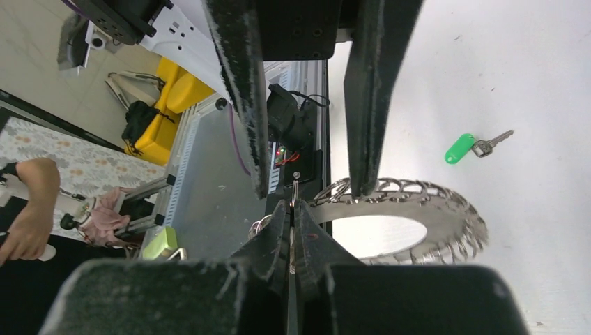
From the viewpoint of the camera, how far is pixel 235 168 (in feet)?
2.412

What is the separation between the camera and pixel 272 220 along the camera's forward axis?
113mm

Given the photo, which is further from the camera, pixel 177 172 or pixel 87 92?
pixel 87 92

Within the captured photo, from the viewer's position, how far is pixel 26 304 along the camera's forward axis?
79.1cm

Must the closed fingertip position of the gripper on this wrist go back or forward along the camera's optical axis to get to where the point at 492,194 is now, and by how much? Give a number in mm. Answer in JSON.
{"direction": "forward", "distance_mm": 227}

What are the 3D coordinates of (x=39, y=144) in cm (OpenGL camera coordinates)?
(-179.7, 17.8, -208.4)

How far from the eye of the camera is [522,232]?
34.1cm

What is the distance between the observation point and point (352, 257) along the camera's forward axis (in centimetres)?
8.0

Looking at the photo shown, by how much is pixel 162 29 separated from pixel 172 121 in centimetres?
224.8

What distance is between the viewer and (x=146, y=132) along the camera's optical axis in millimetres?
2367

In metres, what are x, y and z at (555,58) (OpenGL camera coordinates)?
(0.352, 0.151, -0.404)

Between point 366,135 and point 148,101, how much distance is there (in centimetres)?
278.9

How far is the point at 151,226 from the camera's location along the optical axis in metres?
0.828

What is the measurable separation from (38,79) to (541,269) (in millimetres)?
2929

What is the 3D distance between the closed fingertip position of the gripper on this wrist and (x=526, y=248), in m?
0.324

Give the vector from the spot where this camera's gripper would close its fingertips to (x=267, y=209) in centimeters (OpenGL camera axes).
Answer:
(-5.6, -6.1, -45.1)

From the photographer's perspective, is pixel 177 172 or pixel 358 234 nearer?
pixel 358 234

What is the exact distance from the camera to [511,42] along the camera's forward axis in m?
0.451

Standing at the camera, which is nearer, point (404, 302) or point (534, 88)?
point (404, 302)

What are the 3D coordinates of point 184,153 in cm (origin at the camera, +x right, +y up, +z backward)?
(-34.7, 5.3, -93.4)

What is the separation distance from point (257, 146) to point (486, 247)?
355 millimetres

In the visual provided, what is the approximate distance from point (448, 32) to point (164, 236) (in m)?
0.755

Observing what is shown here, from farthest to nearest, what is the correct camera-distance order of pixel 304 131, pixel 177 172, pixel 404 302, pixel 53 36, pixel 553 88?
pixel 53 36 > pixel 177 172 > pixel 304 131 > pixel 553 88 > pixel 404 302

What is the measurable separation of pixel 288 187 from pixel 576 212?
415mm

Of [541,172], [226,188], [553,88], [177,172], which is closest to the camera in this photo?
[541,172]

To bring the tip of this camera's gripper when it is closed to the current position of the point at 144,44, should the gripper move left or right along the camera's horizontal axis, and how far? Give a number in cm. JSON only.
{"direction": "left", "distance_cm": 20.1}

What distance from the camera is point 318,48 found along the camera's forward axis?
0.510 feet
